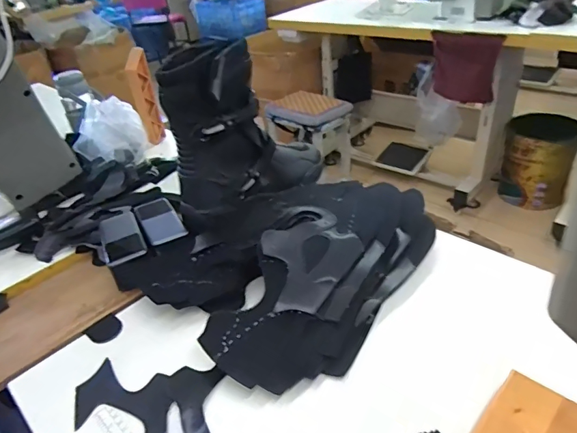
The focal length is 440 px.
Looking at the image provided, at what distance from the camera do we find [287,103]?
2437 mm

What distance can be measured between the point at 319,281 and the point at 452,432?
8.02 inches

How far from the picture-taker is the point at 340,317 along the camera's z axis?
0.506m

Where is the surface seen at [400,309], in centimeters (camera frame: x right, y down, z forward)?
(13.5, 11.2, 53.9)

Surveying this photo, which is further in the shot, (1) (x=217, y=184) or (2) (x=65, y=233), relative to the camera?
(2) (x=65, y=233)

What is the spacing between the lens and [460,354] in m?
0.479

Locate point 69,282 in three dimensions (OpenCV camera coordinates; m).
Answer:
(-0.331, 0.099, 0.668)

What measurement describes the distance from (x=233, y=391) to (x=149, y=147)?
737mm

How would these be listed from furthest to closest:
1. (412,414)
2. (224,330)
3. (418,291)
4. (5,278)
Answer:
1. (5,278)
2. (418,291)
3. (224,330)
4. (412,414)

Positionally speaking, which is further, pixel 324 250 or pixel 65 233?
pixel 65 233

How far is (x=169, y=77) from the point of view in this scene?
587mm

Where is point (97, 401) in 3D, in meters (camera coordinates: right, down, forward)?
(-0.203, 0.198, 0.473)

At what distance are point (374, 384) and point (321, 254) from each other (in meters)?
0.165

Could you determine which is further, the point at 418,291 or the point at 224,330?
the point at 418,291

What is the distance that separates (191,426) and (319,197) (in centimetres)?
36.7

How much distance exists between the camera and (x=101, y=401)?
1.553 feet

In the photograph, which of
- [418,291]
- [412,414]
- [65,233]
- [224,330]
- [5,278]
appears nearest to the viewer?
[412,414]

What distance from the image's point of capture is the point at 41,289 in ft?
2.189

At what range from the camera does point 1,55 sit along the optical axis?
0.738 meters

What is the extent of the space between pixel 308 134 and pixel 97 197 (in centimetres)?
146.5

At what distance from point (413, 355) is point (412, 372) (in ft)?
0.072

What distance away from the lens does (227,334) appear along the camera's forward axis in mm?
493

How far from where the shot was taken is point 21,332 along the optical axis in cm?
58.6
